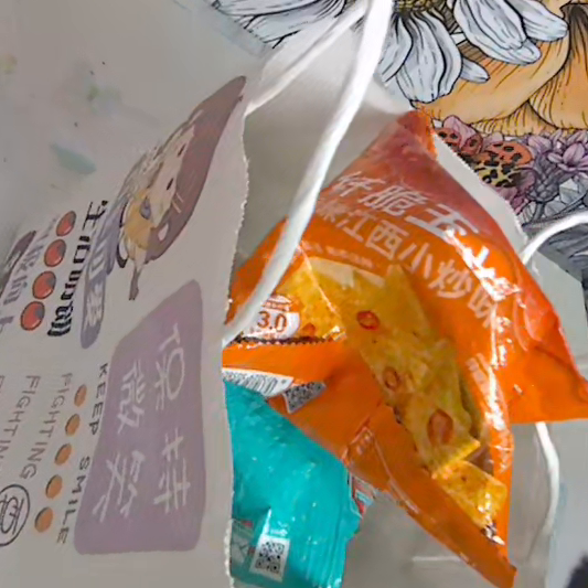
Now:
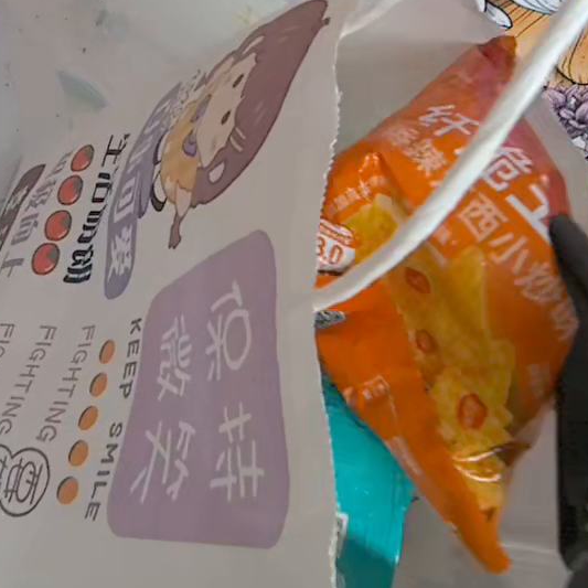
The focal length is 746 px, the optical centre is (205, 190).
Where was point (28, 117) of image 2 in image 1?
[24, 189]
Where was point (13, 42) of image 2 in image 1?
[10, 122]
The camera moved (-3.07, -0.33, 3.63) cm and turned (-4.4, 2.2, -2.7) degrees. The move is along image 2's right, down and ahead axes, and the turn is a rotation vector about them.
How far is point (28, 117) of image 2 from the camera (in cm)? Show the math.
Same point in image 1: (24, 189)
Lens distortion: small
With the camera's turn undone = (24, 189) rotated by (4.4, -2.2, 2.7) degrees = (-6, 122)
Parallax in x = -6 − 28 = -34 px
Pixels from centre = -6 − 205 = -211 px
Depth = (focal length × move right − pixels from centre × move ahead) / parallax = (746 × (-3.07) − (-211) × 3.63) / (-34) = (-2290.22 − (-765.93)) / (-34) = -1524.29 / (-34) = 44.8 cm
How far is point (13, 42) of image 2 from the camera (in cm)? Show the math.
Same point in image 1: (10, 122)
Lens distortion: small, but non-square pixels can throw off triangulation
Depth ≈ 45.2 cm
